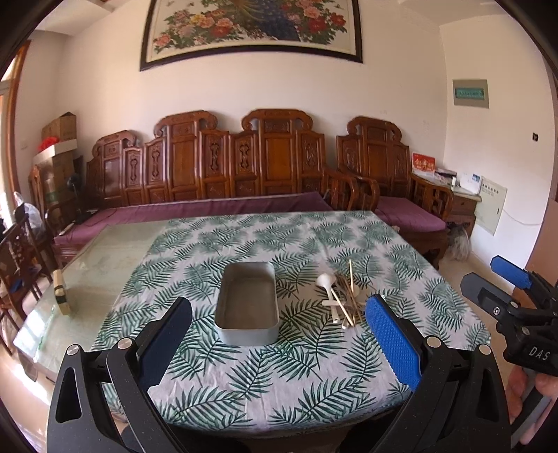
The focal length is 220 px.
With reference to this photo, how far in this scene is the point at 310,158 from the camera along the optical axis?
1.480 meters

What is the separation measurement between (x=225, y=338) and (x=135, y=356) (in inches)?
12.90

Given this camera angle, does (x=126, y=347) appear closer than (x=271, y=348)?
Yes

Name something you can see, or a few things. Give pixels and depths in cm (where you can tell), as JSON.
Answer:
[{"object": "small roll", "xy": [61, 293]}, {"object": "leaf-print cloth", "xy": [279, 244], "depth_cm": 70.3}, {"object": "grey metal tray", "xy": [248, 326]}, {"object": "glass-topped table", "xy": [105, 258]}]

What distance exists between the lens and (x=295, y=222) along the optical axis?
85.4 cm

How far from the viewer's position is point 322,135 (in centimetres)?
143.3

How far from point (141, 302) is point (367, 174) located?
64.71 inches

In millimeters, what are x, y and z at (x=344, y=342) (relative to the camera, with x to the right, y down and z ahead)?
(129, 206, 372)

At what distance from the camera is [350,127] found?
1.435 meters

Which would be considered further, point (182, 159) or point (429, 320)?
point (182, 159)

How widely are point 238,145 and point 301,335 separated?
4.493 ft

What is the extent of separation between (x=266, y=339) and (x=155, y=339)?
0.321 metres

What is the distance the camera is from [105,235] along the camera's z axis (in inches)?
29.60

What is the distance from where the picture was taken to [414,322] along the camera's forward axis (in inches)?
15.39

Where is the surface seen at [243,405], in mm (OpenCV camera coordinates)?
(-55, 264, 258)

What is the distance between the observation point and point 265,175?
1.481 meters

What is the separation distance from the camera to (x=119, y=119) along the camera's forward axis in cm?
121.5

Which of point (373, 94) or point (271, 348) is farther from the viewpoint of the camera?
point (373, 94)
